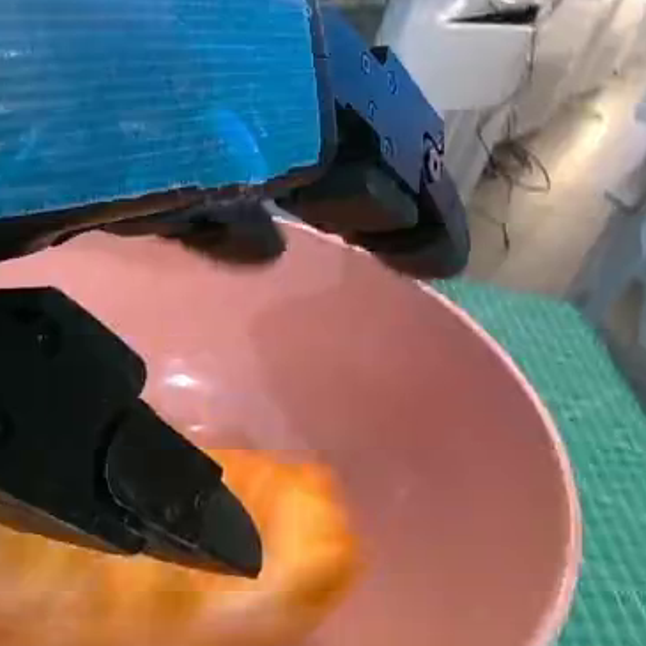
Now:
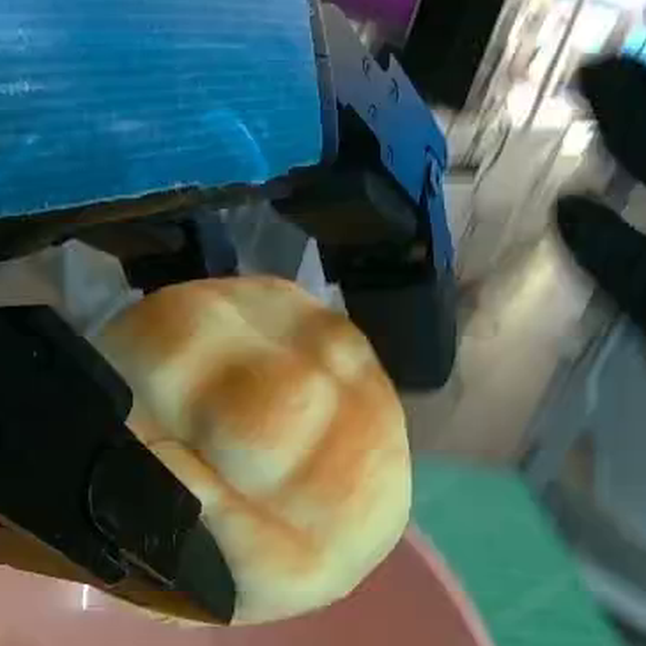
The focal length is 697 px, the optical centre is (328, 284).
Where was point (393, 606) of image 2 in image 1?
[470, 386]
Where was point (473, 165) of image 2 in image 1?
[533, 8]
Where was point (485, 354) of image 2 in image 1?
[537, 207]
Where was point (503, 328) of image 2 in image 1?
[556, 179]
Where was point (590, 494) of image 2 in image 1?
[636, 338]
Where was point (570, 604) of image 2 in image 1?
[619, 411]
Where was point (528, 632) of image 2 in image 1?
[580, 431]
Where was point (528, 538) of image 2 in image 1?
[582, 357]
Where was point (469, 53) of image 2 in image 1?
out of view
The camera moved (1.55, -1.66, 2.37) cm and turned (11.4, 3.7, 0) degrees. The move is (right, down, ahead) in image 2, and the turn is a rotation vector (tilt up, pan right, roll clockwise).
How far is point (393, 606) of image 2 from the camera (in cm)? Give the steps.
Same point in image 1: (470, 386)
Lens distortion: small
With the camera's turn undone = (470, 386) rotated by (-11.4, -3.7, 0) degrees = (429, 532)
Disparity in y = 532 − 606 = -74 px
Pixels from centre = 532 − 284 = 248 px
Depth = (focal length × move down − pixels from centre × move ahead) / disparity = (697 × (-1.66) − 248 × 2.37) / (-74) = (-1157.02 − 587.76) / (-74) = -1744.78 / (-74) = 23.6 cm
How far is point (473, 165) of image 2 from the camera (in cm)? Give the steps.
Same point in image 1: (533, 8)
Lens distortion: small
With the camera's turn undone = (533, 8) rotated by (-11.4, -3.7, 0) degrees = (475, 162)
Disparity in y = 162 − 165 = -3 px, too small to triangulate
Depth ≈ 168.1 cm
